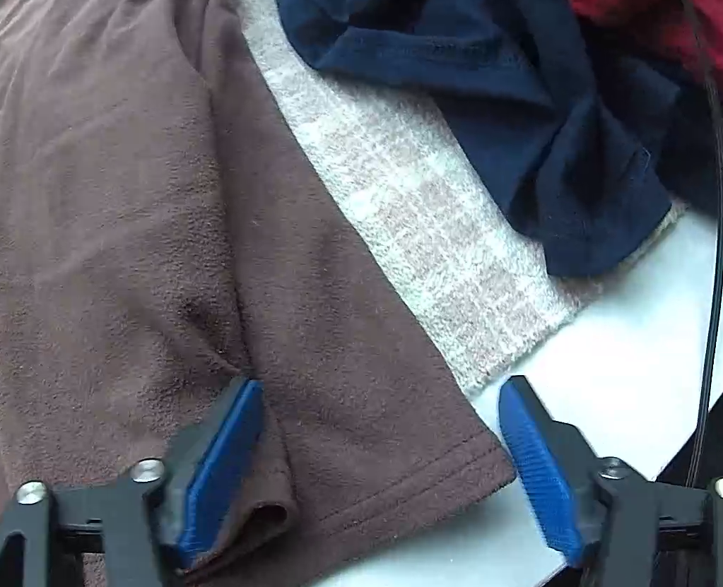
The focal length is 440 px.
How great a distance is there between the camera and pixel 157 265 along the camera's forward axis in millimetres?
123

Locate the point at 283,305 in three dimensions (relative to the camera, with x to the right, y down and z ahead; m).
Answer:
(-0.024, 0.004, 0.129)

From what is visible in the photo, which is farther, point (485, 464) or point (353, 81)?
point (353, 81)

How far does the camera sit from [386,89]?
166mm

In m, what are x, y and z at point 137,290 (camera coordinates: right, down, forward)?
(-0.069, 0.000, 0.122)

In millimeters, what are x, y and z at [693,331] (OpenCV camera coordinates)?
(141, 19, 145)

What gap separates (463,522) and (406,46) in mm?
175

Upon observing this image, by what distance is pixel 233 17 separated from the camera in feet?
0.555

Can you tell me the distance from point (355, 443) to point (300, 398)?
0.067ft

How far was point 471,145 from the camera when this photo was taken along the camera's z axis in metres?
0.154

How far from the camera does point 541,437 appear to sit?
85 mm

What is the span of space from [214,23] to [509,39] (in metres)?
0.131

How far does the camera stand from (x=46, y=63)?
159mm

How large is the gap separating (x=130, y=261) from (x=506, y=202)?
130 mm

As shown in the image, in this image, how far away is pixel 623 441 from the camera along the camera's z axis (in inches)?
5.29

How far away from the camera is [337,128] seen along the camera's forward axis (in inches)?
6.35

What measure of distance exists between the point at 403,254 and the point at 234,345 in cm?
6.5

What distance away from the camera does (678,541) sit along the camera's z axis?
0.188 feet

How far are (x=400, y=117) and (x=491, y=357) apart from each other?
3.88 inches
